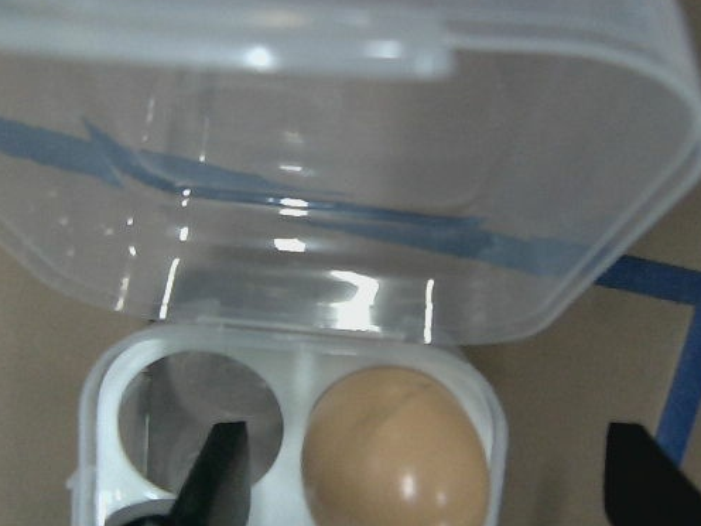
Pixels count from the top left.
How far away does the egg sit from the point where this was shot? Report lengths in cm. Format: JSON
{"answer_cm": 13.2}
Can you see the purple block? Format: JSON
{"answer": false}
How far into the scene is the point at (359, 458), counting from the camera? Report lengths in cm. Format: JSON
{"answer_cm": 13.3}
